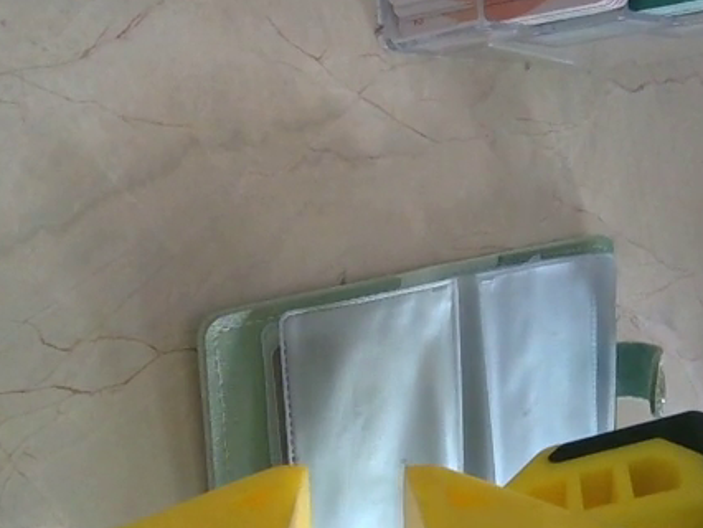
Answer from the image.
Check the distance from my fingertips to the card holder seen at <238, 383>. (Unit: metres) A rough figure will do. Answer in a sentence.
=> It's 0.06 meters.
